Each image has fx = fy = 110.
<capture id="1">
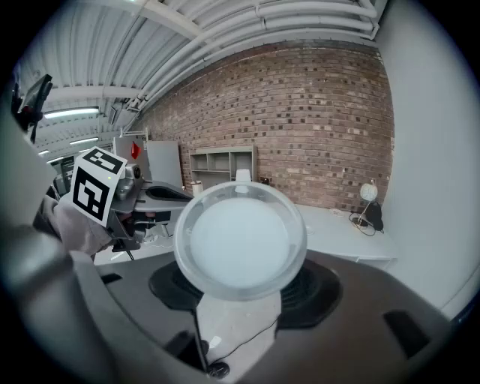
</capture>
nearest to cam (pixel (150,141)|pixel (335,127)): pixel (335,127)
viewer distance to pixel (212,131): 130 centimetres
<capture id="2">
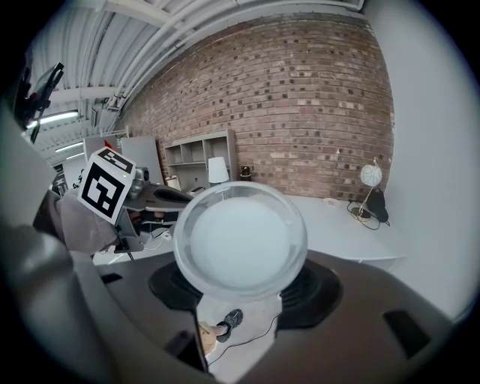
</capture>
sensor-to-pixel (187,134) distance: 115 centimetres
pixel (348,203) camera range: 72 centimetres
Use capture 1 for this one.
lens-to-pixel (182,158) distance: 168 centimetres
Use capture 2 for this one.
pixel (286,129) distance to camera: 78 centimetres
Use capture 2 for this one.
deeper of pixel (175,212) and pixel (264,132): pixel (264,132)
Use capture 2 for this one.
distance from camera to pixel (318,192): 85 centimetres
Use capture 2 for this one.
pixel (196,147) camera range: 114 centimetres
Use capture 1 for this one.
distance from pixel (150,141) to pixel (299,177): 183 centimetres
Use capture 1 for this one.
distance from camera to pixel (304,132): 88 centimetres
